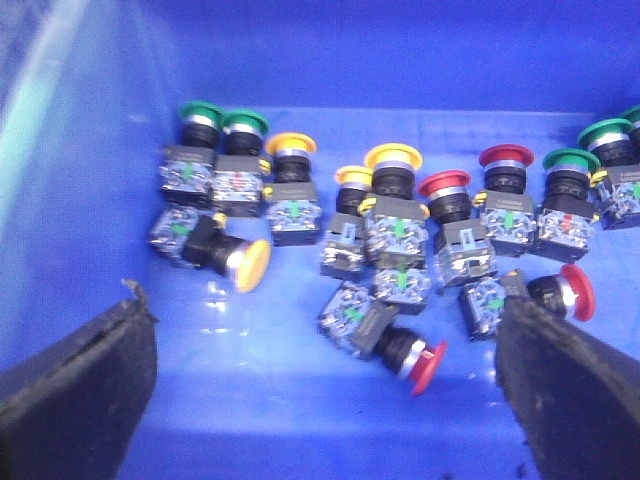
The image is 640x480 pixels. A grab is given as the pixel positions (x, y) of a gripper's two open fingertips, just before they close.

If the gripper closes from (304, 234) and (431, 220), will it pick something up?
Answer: Yes

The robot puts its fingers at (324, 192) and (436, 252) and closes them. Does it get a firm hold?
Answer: Yes

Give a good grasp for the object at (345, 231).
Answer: [[309, 264], [438, 250]]

